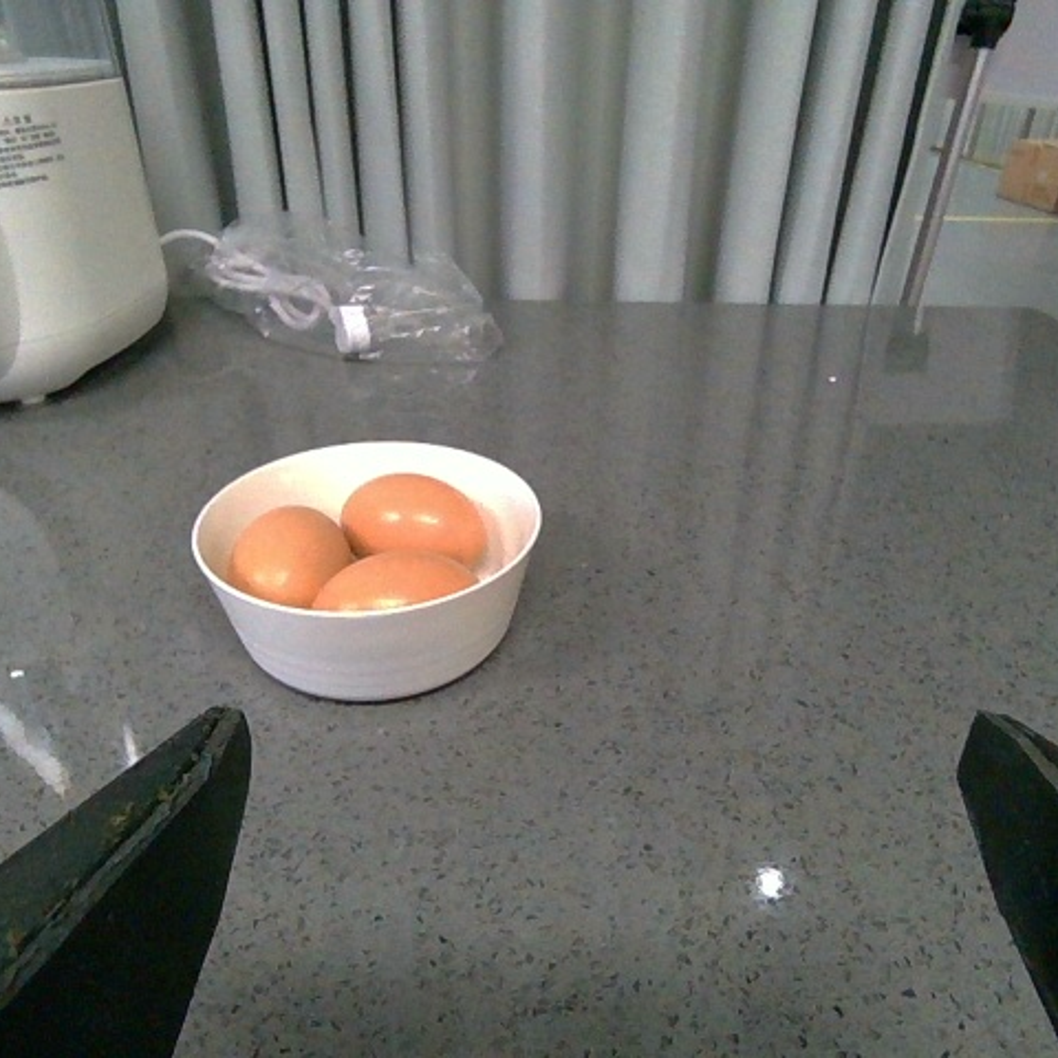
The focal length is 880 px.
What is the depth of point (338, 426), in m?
0.495
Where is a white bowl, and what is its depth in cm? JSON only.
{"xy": [408, 651], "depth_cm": 27.2}
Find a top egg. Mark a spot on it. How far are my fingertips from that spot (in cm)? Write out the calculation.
Where the fingertips would meet: at (588, 737), depth ≈ 10.0 cm
Top egg: at (397, 512), depth ≈ 32.7 cm
Forward = object depth − fingertip depth = 32.7 − 10.0 = 22.7 cm
Right of the fingertips ≈ -5.3 cm
Down from the fingertips ≈ -3.3 cm
Straight-line distance = √(forward² + right² + down²) = √(22.7² + (-5.3)² + (-3.3)²) = 23.5 cm
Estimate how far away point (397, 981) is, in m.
0.208
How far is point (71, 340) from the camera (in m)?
0.493
